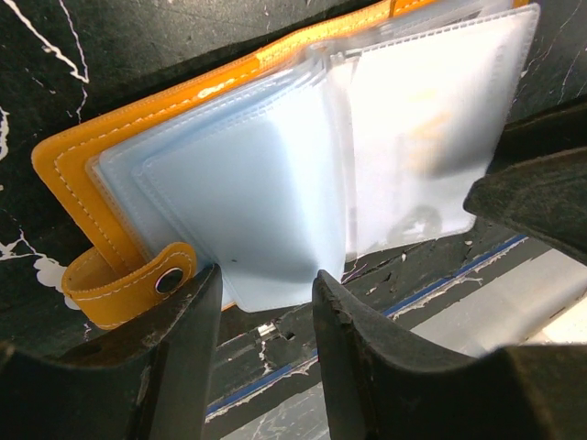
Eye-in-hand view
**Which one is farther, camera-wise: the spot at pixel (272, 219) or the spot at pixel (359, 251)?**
The spot at pixel (359, 251).

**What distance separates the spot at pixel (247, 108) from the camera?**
About 10.0 centimetres.

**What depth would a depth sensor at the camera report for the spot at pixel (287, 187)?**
About 12.3 centimetres.

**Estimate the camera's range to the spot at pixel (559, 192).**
About 11.5 centimetres.

